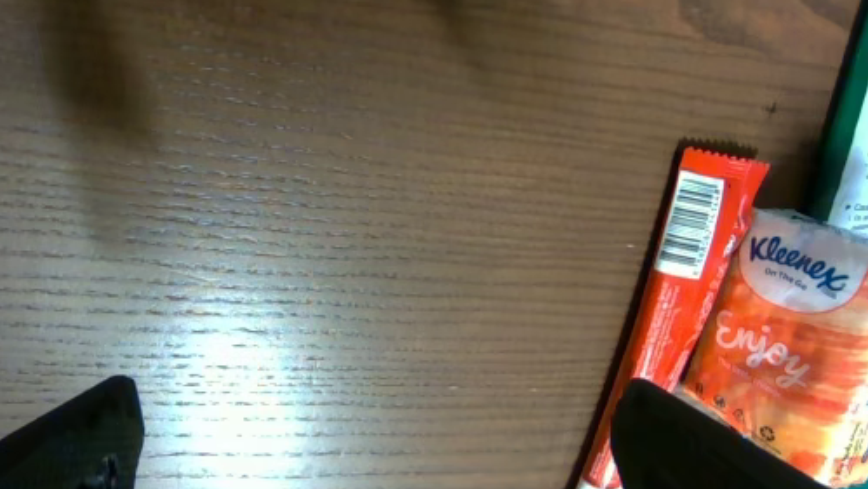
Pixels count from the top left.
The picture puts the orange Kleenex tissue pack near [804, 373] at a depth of seventeen centimetres.
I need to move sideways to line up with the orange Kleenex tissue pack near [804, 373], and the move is thirteen centimetres right.
